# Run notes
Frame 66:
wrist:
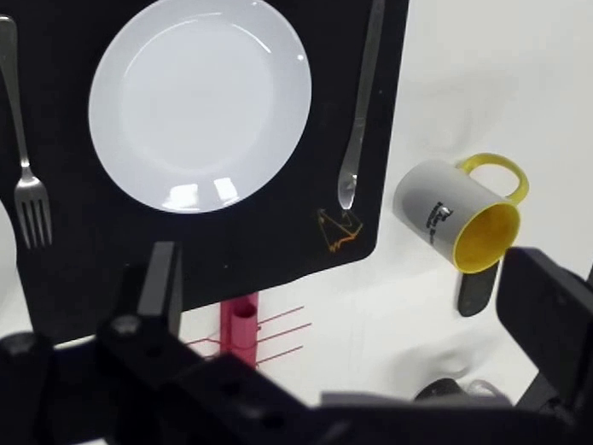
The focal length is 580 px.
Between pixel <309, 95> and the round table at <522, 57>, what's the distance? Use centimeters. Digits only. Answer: 26.0
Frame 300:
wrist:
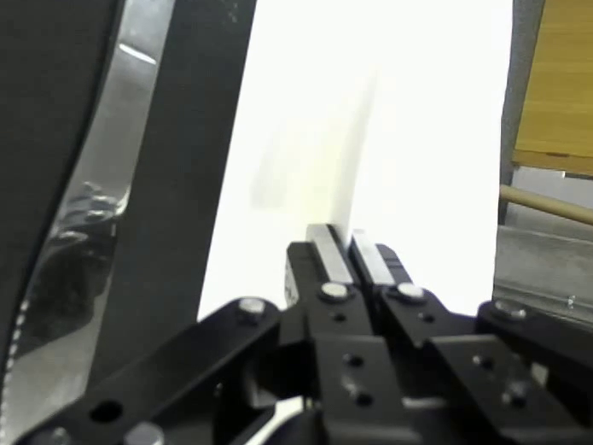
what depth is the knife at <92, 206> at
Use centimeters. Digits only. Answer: 12.0
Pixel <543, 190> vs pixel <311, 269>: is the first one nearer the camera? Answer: no
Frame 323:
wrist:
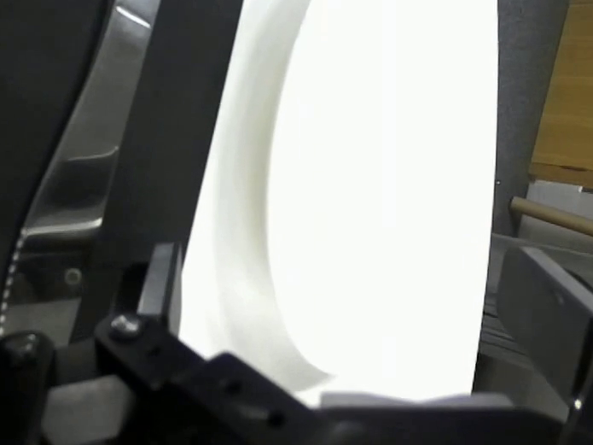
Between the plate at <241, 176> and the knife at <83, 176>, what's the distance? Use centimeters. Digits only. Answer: 6.2
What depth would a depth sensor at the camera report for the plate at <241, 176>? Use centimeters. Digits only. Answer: 18.7
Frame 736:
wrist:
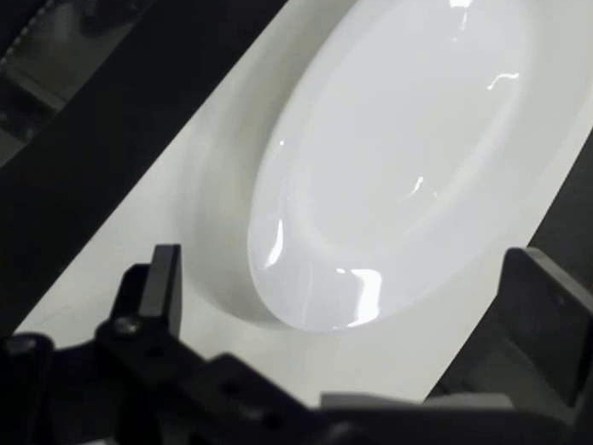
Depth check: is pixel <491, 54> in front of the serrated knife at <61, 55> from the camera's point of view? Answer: no
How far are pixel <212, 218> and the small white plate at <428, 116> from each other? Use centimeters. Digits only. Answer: 10.6
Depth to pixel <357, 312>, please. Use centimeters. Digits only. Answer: 29.1
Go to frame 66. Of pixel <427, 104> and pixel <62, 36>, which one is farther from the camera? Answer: pixel <427, 104>
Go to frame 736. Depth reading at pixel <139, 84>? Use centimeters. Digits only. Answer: 15.8
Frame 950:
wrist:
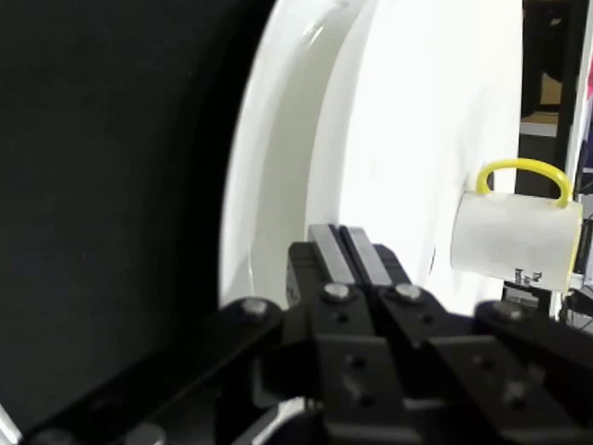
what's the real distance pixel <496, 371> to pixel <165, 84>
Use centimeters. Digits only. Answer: 11.4
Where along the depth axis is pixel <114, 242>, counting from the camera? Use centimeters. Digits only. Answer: 15.7
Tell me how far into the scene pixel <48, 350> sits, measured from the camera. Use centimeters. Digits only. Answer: 14.3
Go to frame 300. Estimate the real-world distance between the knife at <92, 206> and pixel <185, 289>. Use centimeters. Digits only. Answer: 4.1
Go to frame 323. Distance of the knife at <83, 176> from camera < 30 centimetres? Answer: yes
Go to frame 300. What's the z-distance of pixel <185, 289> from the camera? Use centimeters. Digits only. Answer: 15.3
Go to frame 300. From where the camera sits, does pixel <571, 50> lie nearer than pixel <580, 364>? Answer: no
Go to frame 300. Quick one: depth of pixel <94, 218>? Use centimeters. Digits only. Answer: 12.1
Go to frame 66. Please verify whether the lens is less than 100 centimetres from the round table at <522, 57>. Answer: yes
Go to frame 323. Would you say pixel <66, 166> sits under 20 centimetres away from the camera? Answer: yes
